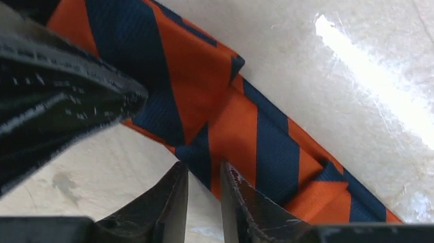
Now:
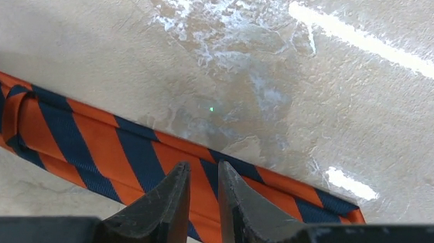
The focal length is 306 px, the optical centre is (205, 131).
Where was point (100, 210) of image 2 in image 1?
out of view
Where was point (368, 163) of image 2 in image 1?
out of view
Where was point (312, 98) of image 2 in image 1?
out of view
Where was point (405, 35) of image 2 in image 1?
out of view
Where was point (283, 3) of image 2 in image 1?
out of view
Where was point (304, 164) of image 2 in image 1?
out of view
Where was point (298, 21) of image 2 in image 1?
out of view
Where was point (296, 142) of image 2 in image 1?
out of view
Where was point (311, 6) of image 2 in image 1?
out of view
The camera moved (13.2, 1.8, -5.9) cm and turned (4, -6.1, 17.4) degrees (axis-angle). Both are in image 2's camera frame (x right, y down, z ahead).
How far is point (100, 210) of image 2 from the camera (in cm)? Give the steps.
In image 1: out of view, so can't triangulate
Depth: about 21.9 cm
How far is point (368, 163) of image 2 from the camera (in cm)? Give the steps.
In image 1: out of view, so can't triangulate
Depth: about 16.3 cm
